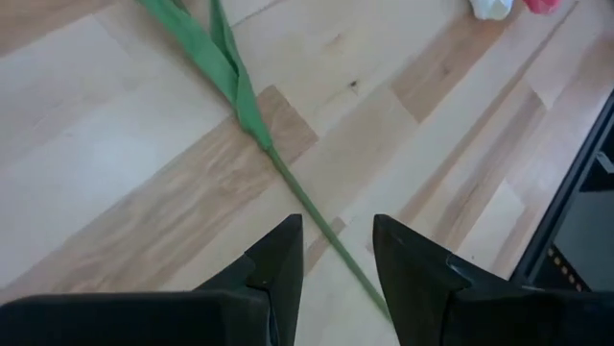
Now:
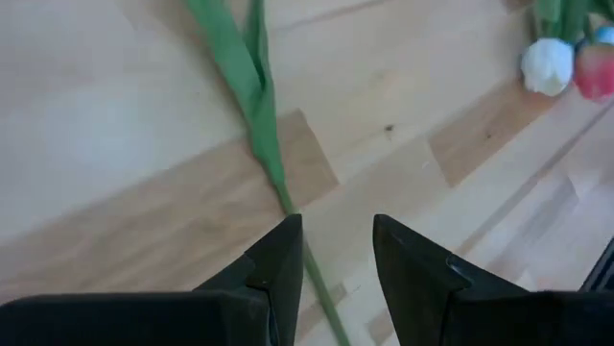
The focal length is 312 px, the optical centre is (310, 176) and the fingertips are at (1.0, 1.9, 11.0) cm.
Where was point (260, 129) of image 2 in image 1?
[244, 109]
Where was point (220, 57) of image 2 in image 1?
[197, 59]
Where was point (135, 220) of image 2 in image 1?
[164, 199]
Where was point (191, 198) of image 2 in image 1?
[203, 173]
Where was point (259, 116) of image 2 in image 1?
[240, 99]
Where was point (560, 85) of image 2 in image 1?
[506, 7]
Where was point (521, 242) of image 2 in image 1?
[496, 154]
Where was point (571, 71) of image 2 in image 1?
out of view
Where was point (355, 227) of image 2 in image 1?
[340, 171]
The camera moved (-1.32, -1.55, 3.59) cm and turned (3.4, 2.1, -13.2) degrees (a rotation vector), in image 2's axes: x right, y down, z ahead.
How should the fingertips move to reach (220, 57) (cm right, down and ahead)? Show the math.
Match in image 1: (197, 59)
Lens distortion: small
With the camera's turn undone = (197, 59) rotated by (-3.4, -2.1, 13.2) degrees = (214, 55)
Parallax in x = 214 - 220 = -6 px, too small to triangulate
Depth by eye ≈ 13.9 cm
Right of the camera = (x - centre x) * depth / focal length = (220 - 310) * 13.9 / 312 = -4.0 cm
Down from the camera = (y - centre y) * depth / focal length = (57 - 176) * 13.9 / 312 = -5.3 cm
From the fingertips = (right, down, depth) - fingertips = (-4.0, -5.3, 13.9) - (1.0, 1.9, 11.0) = (-5.0, -7.2, 2.9) cm
Between the fingers? no
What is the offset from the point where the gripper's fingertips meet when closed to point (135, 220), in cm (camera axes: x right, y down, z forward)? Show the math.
Match in image 1: (164, 199)
Lens distortion: small
With the camera's turn undone = (164, 199) rotated by (-3.4, -2.1, 13.2) degrees = (146, 182)
Parallax in y = 182 - 220 = -38 px
Pixels from centre = 182 - 176 = 6 px
Depth = (focal length * move down - pixels from centre * move ahead) / parallax = (312 * (-1.55) - 6 * 3.59) / (-38) = (-483.6 - 21.54) / (-38) = -505.14 / (-38) = 13.3 cm
Right of the camera = (x - centre x) * depth / focal length = (135 - 310) * 13.3 / 312 = -7.5 cm
Down from the camera = (y - centre y) * depth / focal length = (220 - 176) * 13.3 / 312 = 1.9 cm
From the fingertips = (right, down, depth) - fingertips = (-7.5, 1.9, 13.3) - (1.0, 1.9, 11.0) = (-8.5, 0.0, 2.3) cm
Between the fingers? no
